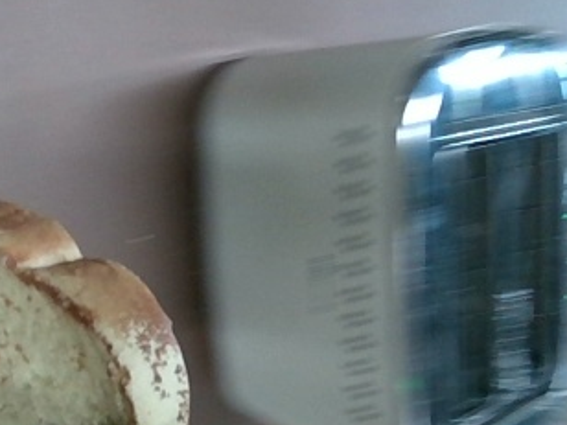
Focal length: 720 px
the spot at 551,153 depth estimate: 40.9 centimeters
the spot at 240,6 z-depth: 47.5 centimeters
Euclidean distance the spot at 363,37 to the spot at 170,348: 44.4 centimeters
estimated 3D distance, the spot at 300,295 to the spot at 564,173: 16.1 centimeters
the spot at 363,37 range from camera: 55.8 centimeters
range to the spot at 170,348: 15.4 centimeters
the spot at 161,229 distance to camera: 45.0 centimeters
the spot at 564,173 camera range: 42.0 centimeters
